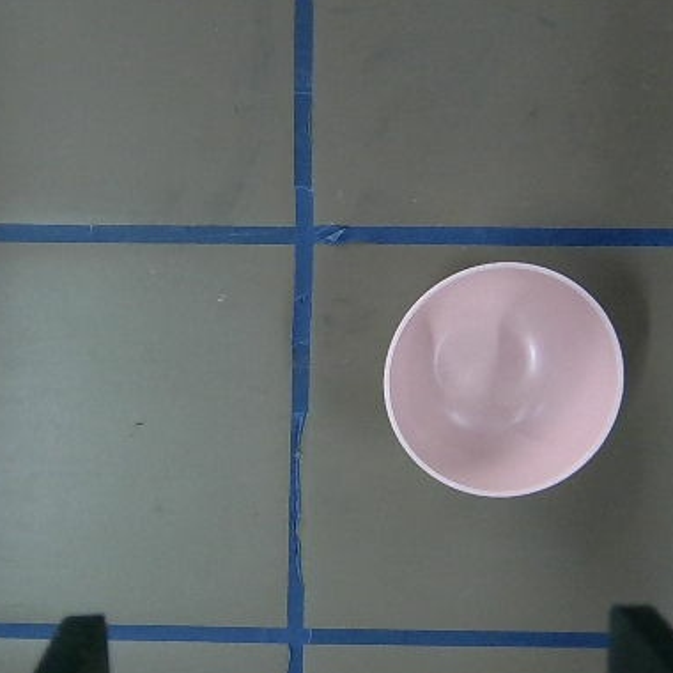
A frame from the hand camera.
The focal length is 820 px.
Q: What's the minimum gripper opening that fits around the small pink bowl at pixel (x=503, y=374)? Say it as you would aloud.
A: Twelve centimetres
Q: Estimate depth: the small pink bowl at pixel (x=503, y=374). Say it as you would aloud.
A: Forty-six centimetres
